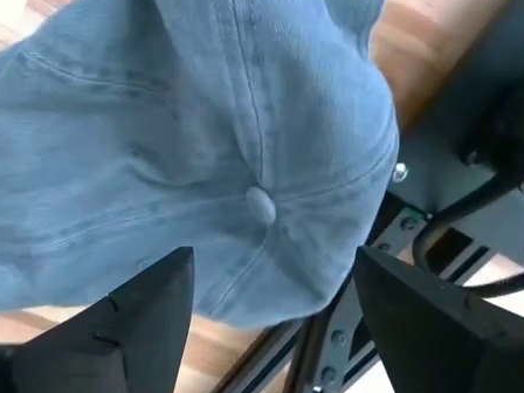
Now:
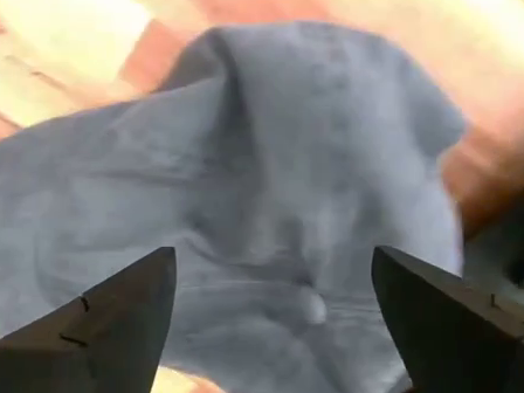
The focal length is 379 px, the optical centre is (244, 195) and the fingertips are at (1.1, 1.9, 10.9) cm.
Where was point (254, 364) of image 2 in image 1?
[218, 278]
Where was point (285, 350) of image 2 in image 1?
[246, 258]
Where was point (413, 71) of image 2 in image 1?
out of view
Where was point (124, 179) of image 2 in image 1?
[48, 111]
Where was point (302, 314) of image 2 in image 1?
[254, 217]
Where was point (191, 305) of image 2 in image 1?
[145, 235]
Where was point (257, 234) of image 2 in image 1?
[194, 140]
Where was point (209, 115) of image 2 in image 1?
[120, 16]
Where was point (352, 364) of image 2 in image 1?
[310, 255]
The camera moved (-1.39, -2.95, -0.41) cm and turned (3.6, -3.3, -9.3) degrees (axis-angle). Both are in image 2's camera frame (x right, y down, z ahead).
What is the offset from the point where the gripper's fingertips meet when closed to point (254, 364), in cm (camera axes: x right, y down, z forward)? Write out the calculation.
Match in image 1: (218, 278)
Lens distortion: small
With the camera's turn undone = (218, 278) rotated by (-3.6, 3.3, 9.3) degrees = (224, 299)
Parallax in y = 299 - 364 = -65 px
Pixels from centre = 299 - 195 = 104 px
Depth = (focal length × move down - pixels from centre × move ahead) / parallax = (379 × (-2.95) - 104 × (-0.41)) / (-65) = (-1118.05 - (-42.64)) / (-65) = -1075.41 / (-65) = 16.5 cm
Right of the camera = (x - centre x) × depth / focal length = (254 - 244) × 16.5 / 379 = 0.4 cm
Down from the camera = (y - centre y) × depth / focal length = (364 - 195) × 16.5 / 379 = 7.4 cm
From the fingertips = (right, down, depth) - fingertips = (0.4, 7.4, 16.5) - (1.1, 1.9, 10.9) = (-0.7, 5.5, 5.6) cm
Would the fingertips close on that exact spot? no
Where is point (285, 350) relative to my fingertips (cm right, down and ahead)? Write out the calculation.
Match in image 1: (246, 258)
Lens distortion: small
With the camera's turn undone = (246, 258) rotated by (-3.6, 3.3, 9.3) degrees = (256, 284)
Parallax in y = 284 - 350 = -66 px
Pixels from centre = 284 - 195 = 89 px
Depth = (focal length × move down - pixels from centre × move ahead) / parallax = (379 × (-2.95) - 89 × (-0.41)) / (-66) = (-1118.05 - (-36.49)) / (-66) = -1081.56 / (-66) = 16.4 cm
Right of the camera = (x - centre x) × depth / focal length = (285 - 244) × 16.4 / 379 = 1.8 cm
Down from the camera = (y - centre y) × depth / focal length = (350 - 195) × 16.4 / 379 = 6.7 cm
From the fingertips = (right, down, depth) - fingertips = (1.8, 6.7, 16.4) - (1.1, 1.9, 10.9) = (0.7, 4.8, 5.5) cm
Would the fingertips close on that exact spot? no
